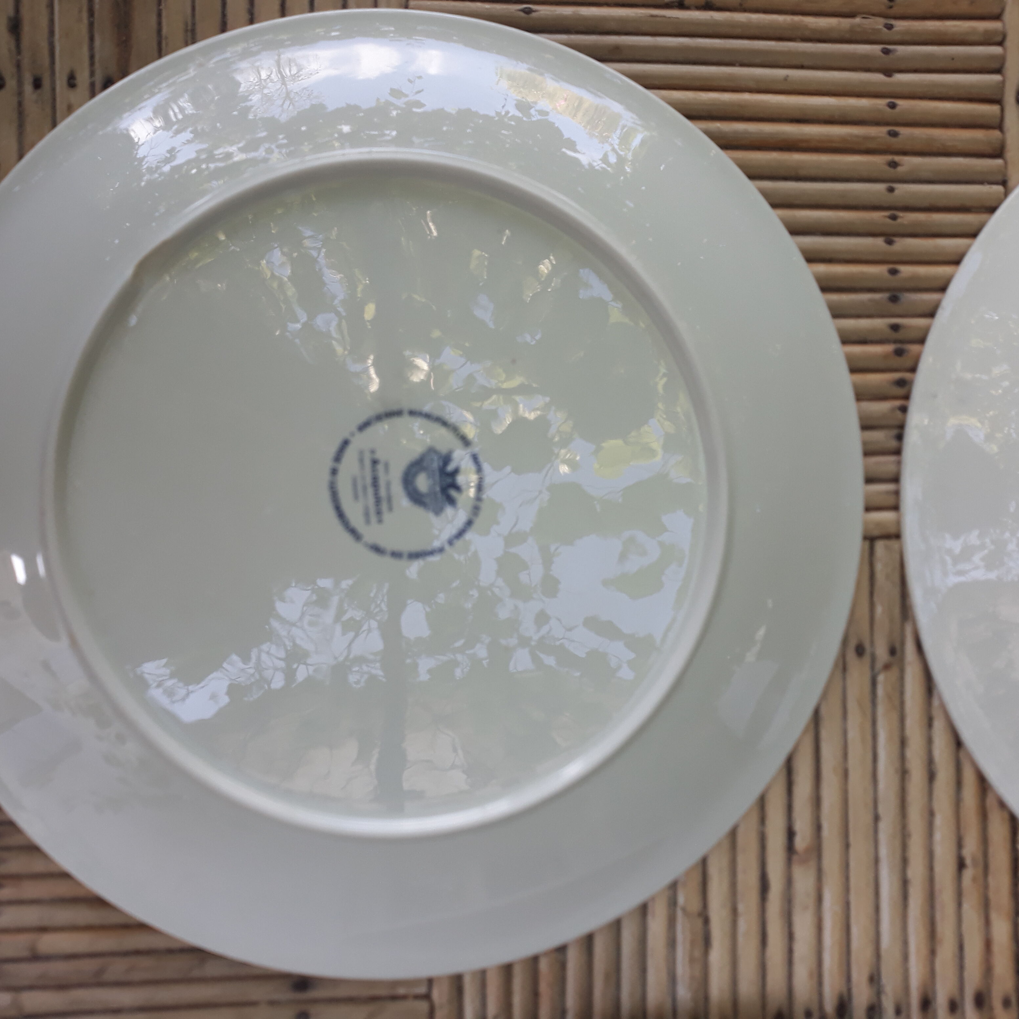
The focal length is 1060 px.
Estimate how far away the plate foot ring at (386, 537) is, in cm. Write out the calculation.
Endpoints: (57, 496), (715, 496)
True size ≈ 16.6 cm
Size in the image = 715 - 57 = 658 px
Depth = focal length × true size / size in the image = 1060 × 16.6 / 658 = 26.7 cm
